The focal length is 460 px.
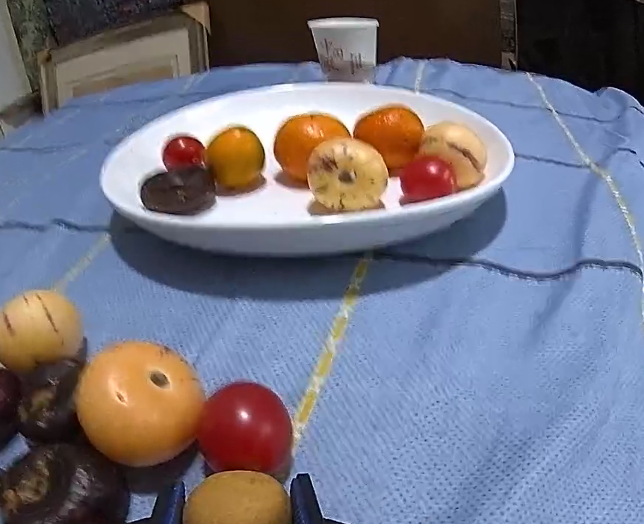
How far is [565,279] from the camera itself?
0.667ft

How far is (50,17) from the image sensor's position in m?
1.34

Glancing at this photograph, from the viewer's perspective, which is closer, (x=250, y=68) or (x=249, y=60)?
(x=250, y=68)

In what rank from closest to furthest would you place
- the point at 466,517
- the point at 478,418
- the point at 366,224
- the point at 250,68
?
the point at 466,517
the point at 478,418
the point at 366,224
the point at 250,68

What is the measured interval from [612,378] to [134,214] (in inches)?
8.76

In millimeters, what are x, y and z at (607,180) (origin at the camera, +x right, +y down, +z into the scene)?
(200, -68, 275)

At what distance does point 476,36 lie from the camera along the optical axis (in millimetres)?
1115

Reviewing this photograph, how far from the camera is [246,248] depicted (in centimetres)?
20.4

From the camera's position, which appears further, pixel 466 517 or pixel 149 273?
pixel 149 273

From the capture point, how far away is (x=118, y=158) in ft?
0.93

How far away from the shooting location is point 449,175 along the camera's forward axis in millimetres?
237

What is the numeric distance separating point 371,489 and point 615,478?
8.9 centimetres

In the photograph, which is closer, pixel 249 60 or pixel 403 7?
pixel 403 7

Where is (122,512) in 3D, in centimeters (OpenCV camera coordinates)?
(-5.9, 7.4, 11.4)

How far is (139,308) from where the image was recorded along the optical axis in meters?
0.21

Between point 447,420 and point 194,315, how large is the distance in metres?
0.12

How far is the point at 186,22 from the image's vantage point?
121.0 cm

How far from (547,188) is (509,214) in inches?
2.33

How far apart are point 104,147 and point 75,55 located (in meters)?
1.21

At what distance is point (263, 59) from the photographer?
4.159ft

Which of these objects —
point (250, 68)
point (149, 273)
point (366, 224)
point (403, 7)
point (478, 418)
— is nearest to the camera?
point (478, 418)

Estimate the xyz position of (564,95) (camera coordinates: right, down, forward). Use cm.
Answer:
(31.5, -23.0, 51.0)

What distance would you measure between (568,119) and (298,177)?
34.7 centimetres
